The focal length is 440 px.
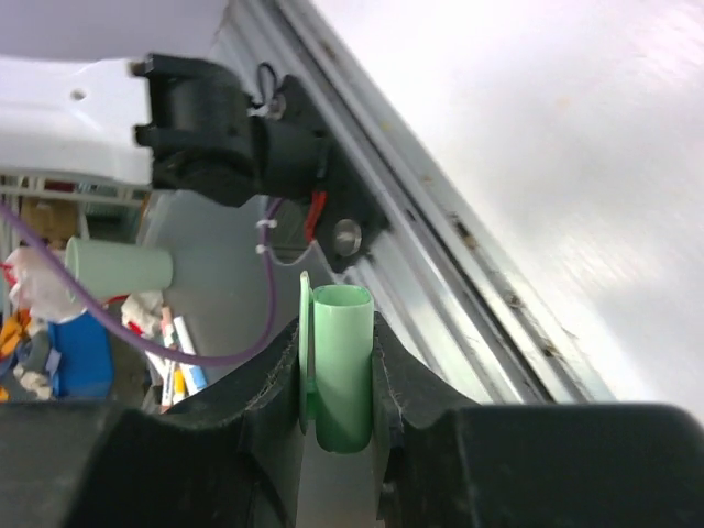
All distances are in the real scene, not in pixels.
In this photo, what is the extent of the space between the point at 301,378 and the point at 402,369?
0.029 m

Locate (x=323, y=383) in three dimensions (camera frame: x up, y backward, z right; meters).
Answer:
(-0.029, -0.107, -0.007)

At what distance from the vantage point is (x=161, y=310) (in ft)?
2.140

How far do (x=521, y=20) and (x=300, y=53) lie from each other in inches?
8.81

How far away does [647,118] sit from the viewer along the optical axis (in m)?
0.197

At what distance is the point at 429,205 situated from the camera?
0.957 feet

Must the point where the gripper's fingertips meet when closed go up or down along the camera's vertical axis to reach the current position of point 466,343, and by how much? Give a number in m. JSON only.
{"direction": "down", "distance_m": 0.028}

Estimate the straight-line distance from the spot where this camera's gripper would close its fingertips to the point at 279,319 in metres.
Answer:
0.289

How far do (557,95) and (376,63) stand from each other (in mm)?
151

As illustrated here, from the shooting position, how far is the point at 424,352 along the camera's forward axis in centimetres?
29.2

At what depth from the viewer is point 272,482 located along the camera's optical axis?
3.15 inches

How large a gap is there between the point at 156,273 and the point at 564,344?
0.556 metres

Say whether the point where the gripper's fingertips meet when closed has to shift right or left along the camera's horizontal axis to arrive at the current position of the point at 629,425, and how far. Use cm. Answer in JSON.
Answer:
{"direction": "right", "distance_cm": 2.6}

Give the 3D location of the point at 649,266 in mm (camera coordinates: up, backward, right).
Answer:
(0, -195, 134)

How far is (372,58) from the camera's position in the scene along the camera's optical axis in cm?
33.3

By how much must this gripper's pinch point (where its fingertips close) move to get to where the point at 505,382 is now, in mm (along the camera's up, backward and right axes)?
(-47, -99, 92)

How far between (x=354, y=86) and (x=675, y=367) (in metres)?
0.286

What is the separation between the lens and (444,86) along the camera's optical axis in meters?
0.282

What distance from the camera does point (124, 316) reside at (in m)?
0.676

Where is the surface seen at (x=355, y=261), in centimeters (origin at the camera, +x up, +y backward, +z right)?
(0.4, -34.1, 0.1)

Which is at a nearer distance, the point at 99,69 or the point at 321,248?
the point at 99,69

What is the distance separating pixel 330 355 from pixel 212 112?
0.224 metres

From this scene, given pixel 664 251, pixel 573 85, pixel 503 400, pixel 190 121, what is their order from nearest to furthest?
pixel 664 251, pixel 573 85, pixel 503 400, pixel 190 121

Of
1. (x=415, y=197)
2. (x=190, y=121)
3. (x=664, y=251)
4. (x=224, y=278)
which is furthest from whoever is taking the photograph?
(x=224, y=278)

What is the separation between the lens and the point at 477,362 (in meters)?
0.261

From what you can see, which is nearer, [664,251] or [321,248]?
[664,251]

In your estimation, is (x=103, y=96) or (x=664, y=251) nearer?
(x=664, y=251)
